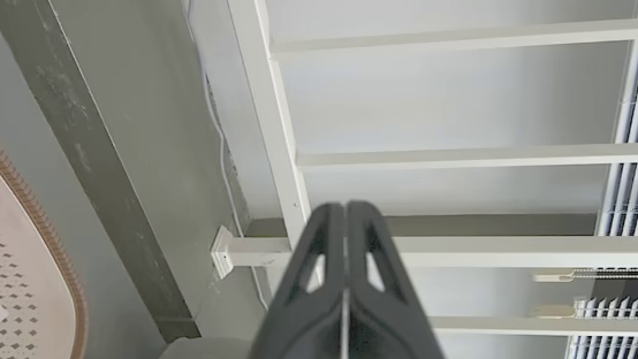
Not the pixel distance, the real one: how far is point column 286, row 117 from point column 291, row 67? Tell me briefly. approx 243 millimetres
Which of point column 376, row 55 and point column 286, row 117 is the camera farther from? Answer in a sentence. The more distant is point column 376, row 55.
Tell me how much more distant point column 372, row 13 is than point column 146, row 223. Answer in a sentence. Depth difference is 170 millimetres.
is point column 354, row 104 closer than 800 millimetres to the camera No.
